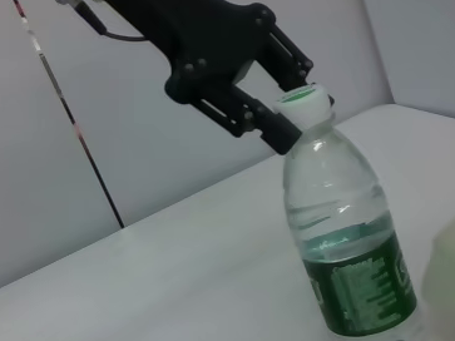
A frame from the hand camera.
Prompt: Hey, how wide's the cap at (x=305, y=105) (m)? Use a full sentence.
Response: A grasp on the cap at (x=305, y=105) requires a jaw opening of about 0.026 m.

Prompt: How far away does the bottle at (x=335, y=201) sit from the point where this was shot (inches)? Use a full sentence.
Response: The z-distance from the camera to the bottle at (x=335, y=201) is 16.8 in.

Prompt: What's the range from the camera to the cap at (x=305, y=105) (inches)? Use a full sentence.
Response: The distance between the lens and the cap at (x=305, y=105) is 16.4 in.

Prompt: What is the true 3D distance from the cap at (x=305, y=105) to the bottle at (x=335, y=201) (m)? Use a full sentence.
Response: The actual distance between the cap at (x=305, y=105) and the bottle at (x=335, y=201) is close to 0.056 m.

